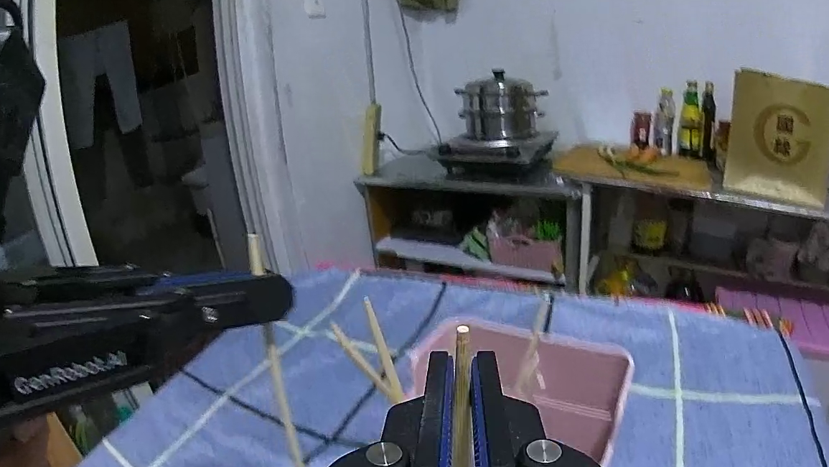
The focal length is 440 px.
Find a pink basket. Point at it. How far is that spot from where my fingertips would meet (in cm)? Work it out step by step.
Where the fingertips would meet: pixel (461, 377), depth ≈ 12.9 cm
Pink basket: pixel (509, 250), depth ≈ 132.5 cm
Ahead = object depth - fingertip depth = 132.5 - 12.9 = 119.6 cm
Right of the fingertips ≈ 15.7 cm
Down from the fingertips ≈ -5.1 cm
Total distance = sqrt(ahead^2 + right^2 + down^2) = sqrt(119.6^2 + 15.7^2 + (-5.1)^2) = 120.7 cm
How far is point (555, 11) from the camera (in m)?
1.392
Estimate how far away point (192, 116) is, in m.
2.623
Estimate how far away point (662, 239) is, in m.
1.395
